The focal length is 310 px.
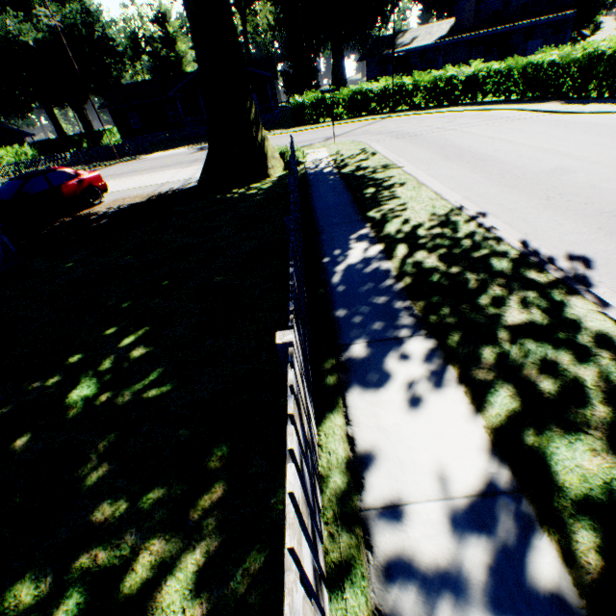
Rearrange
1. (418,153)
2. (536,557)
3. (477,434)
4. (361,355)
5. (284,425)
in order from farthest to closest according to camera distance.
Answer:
(418,153)
(361,355)
(284,425)
(477,434)
(536,557)

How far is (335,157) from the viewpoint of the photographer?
1337cm

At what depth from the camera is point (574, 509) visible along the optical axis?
6.83ft

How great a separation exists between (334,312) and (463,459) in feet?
7.68

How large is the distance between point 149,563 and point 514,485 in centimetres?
275

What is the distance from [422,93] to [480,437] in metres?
28.9

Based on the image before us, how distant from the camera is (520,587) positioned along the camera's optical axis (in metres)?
1.82

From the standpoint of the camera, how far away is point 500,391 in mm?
2896

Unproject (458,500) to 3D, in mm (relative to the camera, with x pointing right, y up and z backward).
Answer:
(1094, -1394, -2236)

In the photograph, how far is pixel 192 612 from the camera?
2027 millimetres

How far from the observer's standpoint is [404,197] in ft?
25.4

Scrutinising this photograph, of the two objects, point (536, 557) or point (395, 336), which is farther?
point (395, 336)

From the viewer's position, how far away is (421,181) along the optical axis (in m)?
8.65

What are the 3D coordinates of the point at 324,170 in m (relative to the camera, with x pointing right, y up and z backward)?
(0.63, 5.16, -11.58)

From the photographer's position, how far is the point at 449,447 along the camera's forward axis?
255cm

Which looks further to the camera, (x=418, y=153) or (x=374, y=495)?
(x=418, y=153)

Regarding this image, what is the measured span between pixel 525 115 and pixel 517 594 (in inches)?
797

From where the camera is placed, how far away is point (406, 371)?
10.7 ft

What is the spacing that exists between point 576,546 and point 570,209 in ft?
20.9

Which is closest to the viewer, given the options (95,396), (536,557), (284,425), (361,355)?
(536,557)

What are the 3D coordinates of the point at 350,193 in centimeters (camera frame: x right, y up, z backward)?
(121, 323, -871)

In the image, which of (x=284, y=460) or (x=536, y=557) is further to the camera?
(x=284, y=460)

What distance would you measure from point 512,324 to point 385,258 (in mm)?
2301
